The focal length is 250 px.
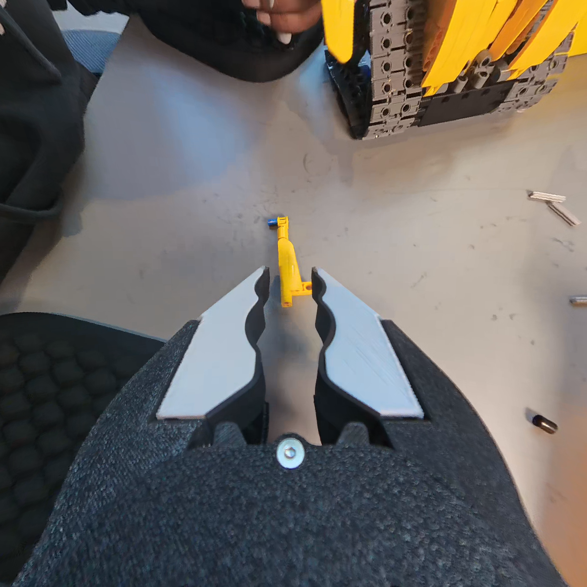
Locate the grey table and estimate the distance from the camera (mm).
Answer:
[190,159], 215 mm

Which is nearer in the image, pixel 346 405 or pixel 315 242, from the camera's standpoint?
pixel 346 405

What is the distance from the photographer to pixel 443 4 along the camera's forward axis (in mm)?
147

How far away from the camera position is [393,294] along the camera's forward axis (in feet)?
0.58

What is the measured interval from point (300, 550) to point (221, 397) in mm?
36

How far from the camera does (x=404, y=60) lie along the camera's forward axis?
0.17 meters

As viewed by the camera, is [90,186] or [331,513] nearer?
[331,513]

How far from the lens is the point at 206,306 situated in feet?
0.58

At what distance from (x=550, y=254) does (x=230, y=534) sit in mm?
256

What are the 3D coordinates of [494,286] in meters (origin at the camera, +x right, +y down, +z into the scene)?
(0.145, -0.005, 0.177)

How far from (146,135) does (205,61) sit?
100 mm

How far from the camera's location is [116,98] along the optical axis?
0.24m

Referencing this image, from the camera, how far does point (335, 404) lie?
7.1cm

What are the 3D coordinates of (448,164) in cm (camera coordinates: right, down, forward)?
(13.2, -11.0, 20.9)

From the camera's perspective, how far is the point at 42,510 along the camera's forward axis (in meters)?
0.13

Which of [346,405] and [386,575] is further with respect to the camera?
[346,405]

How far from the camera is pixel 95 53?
0.32m
